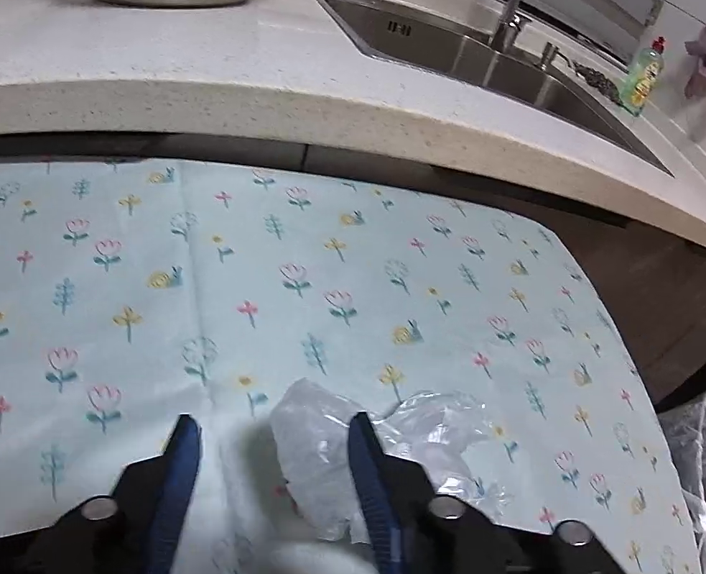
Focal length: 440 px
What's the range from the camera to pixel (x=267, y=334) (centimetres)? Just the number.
21.8
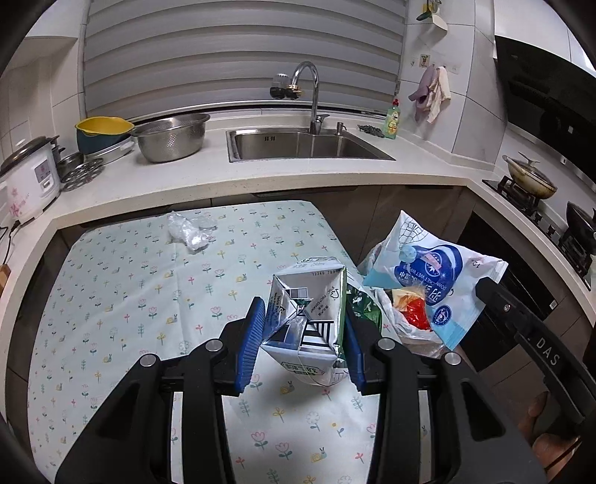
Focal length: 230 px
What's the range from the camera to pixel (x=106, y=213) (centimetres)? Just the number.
42.3
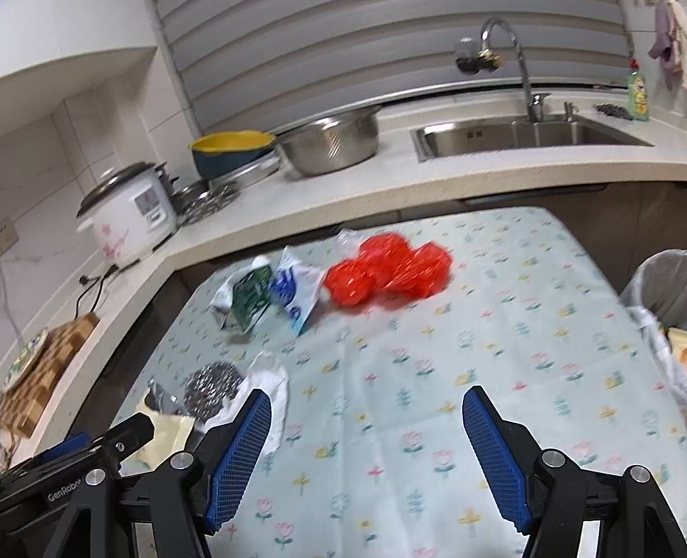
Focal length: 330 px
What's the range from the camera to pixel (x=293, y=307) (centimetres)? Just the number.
40.6
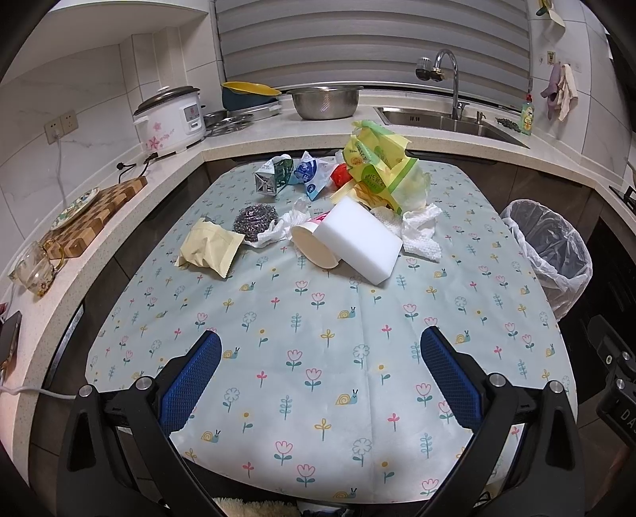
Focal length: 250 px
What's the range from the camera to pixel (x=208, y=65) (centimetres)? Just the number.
86.7
